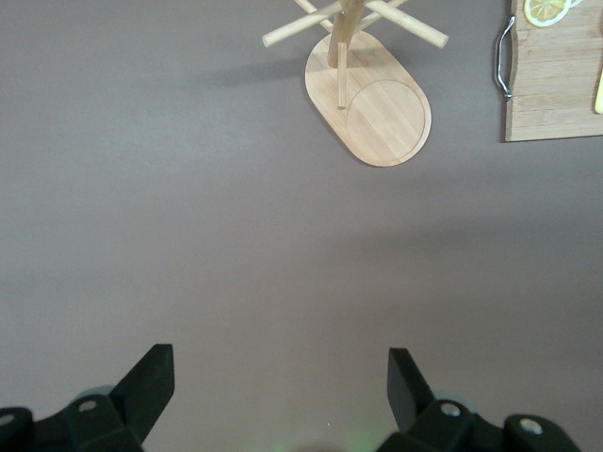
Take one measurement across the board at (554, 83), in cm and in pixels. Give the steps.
Actual size ≈ 15.7 cm
Edges: (554, 24), (554, 137)
Apparent size = 137 - 24 = 113 px
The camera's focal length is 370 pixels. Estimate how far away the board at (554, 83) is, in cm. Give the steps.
Distance from the camera = focal length × actual size / apparent size = 370 × 15.7 / 113 = 51.4 cm
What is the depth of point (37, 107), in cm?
56.4
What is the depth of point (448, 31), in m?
0.534
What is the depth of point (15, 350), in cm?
65.5
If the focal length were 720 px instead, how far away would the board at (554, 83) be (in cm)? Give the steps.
Distance from the camera = focal length × actual size / apparent size = 720 × 15.7 / 113 = 100.0 cm
